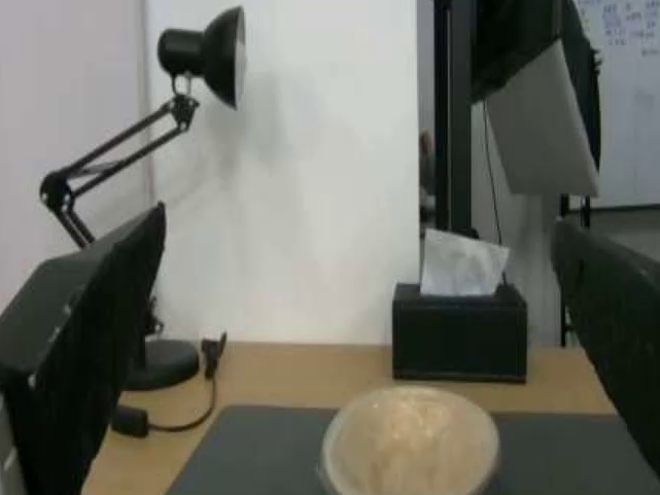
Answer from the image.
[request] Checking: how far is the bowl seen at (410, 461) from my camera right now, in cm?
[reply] Looks like 51.5 centimeters.
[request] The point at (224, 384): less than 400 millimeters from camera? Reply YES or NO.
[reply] NO
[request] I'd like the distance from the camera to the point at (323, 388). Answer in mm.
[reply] 775 millimeters, roughly.
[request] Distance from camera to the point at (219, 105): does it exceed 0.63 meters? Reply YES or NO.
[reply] YES
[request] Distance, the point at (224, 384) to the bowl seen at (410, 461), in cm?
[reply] About 38.0 centimeters apart.
